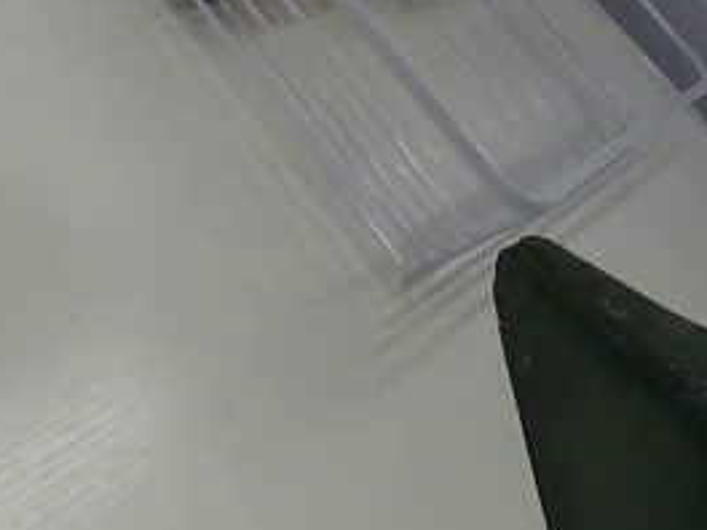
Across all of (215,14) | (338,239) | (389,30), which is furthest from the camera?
(389,30)

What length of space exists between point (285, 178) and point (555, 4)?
0.348m

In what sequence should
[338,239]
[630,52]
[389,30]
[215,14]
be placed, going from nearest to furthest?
[338,239]
[215,14]
[389,30]
[630,52]

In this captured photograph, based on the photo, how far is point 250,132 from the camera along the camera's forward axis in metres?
0.563

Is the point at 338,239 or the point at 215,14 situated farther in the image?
the point at 215,14

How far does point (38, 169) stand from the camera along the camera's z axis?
47.7 centimetres

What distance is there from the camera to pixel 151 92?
0.539 meters

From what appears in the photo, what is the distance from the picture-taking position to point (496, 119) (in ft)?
2.253

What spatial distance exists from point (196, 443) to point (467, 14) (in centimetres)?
40.6

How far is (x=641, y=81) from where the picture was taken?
80.9cm

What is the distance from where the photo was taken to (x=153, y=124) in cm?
52.9

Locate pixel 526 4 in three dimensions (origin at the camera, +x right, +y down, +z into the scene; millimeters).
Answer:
(129, -197, 784)

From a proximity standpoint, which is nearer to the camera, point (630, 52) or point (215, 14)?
point (215, 14)

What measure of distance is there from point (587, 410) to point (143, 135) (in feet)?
1.424

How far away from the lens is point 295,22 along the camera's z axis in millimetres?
632

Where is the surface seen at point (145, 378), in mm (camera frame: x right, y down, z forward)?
(-90, 48, 455)

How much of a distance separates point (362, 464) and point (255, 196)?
0.145 meters

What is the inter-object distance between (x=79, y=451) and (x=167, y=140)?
17.5 cm

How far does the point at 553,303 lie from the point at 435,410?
0.409 meters

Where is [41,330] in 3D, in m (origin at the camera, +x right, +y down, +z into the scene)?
(-0.132, 0.028, 0.439)

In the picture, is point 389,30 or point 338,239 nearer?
point 338,239

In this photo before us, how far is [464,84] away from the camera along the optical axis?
68.9cm

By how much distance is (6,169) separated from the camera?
46.8cm
